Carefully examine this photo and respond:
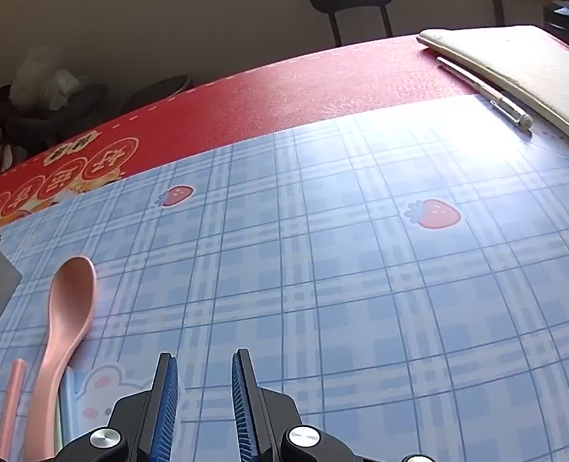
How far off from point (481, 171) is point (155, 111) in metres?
0.389

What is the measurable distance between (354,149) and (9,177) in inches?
21.03

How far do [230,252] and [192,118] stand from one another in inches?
9.16

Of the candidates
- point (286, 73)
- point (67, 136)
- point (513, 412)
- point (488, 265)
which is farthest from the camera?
point (67, 136)

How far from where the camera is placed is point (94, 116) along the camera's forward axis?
1087 mm

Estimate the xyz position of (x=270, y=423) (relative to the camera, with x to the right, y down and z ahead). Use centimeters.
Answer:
(-0.2, 4.5, 8.1)

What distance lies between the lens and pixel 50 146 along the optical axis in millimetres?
945

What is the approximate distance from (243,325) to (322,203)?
9.0 cm

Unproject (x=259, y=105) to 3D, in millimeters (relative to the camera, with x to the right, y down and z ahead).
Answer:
(-21, -125, 364)

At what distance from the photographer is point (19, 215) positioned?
0.353 metres

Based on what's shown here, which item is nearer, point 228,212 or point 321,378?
point 321,378

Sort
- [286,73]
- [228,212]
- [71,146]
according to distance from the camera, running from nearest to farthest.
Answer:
[228,212]
[286,73]
[71,146]

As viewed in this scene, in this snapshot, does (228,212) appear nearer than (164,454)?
No

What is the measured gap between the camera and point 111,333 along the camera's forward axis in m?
0.186

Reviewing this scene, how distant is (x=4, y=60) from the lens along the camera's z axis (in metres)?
0.961

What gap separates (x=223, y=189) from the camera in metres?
0.263

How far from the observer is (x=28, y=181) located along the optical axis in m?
0.433

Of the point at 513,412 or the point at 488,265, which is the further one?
the point at 488,265

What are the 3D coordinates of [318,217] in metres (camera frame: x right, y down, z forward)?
(0.019, -0.008, 0.215)

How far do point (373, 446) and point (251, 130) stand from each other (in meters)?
0.270

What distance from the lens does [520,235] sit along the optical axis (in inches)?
6.64

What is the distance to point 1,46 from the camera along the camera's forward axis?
3.053 feet

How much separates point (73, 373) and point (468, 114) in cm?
32.2
